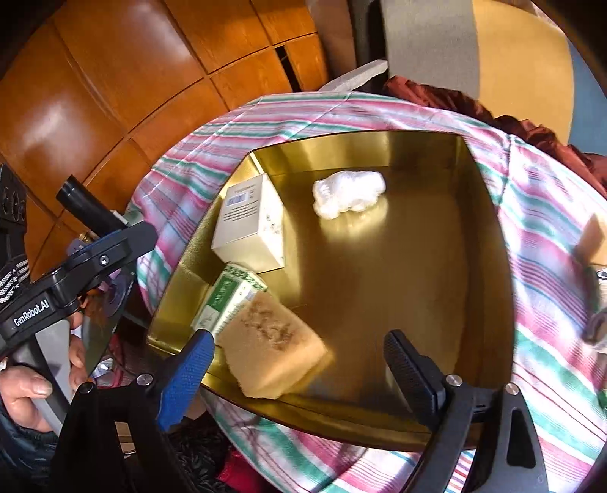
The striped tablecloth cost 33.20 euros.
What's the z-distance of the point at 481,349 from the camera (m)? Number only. 0.127
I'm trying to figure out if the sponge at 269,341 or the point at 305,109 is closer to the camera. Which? sponge at 269,341
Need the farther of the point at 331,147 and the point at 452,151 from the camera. point at 331,147
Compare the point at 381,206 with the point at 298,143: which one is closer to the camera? point at 381,206
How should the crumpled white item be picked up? Gently, with a light pinch
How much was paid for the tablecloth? The tablecloth cost 33.20 euros.
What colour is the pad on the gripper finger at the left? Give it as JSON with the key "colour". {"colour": "blue"}
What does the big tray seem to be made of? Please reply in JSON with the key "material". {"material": "metal"}
